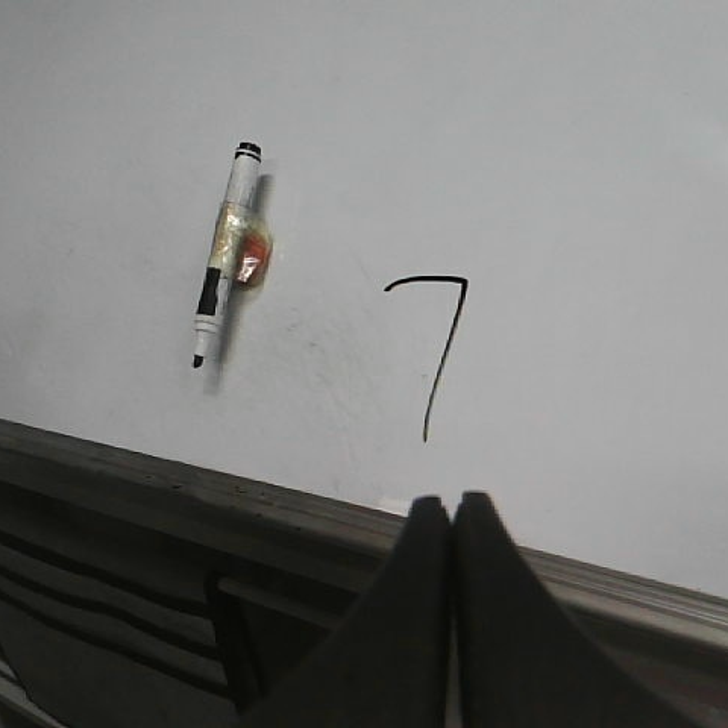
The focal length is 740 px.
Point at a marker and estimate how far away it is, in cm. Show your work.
Location: (222, 266)
Edges: (199, 365), (250, 143)
Span in the image = √((250 − 199)² + (365 − 143)²) = 228 px
True span ≈ 13.4 cm
Depth = focal length × true span ÷ span in the image = 740 × 13.4 ÷ 228 = 43.5 cm
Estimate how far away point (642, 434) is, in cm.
30.9
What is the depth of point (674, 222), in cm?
32.6
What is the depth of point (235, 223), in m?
0.432
